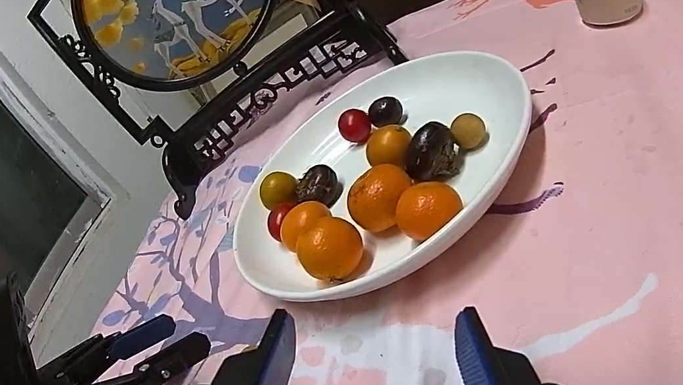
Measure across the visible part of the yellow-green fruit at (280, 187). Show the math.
Physical size ≈ 3.6 cm
Edge pixels: (259, 195), (297, 181)
Size in the image = √((297 − 259)² + (195 − 181)²) = 40 px
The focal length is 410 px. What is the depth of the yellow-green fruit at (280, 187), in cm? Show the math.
Distance from the camera = focal length × physical size ÷ size in the image = 410 × 3.6 ÷ 40 = 36.9 cm
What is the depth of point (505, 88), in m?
0.274
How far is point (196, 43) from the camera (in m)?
0.474
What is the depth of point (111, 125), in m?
1.219
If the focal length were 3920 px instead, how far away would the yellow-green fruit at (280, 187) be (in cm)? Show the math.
Distance from the camera = focal length × physical size ÷ size in the image = 3920 × 3.6 ÷ 40 = 352.8 cm
